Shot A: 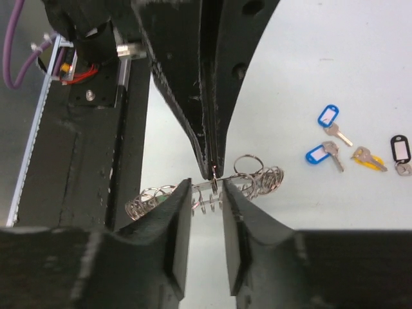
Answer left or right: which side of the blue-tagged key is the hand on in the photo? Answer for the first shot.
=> left
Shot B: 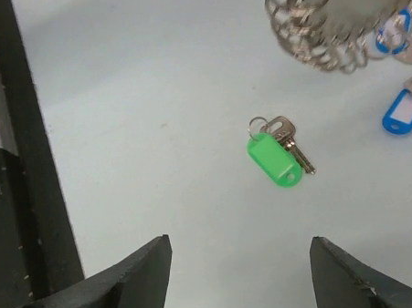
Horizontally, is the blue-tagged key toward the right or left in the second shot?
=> right
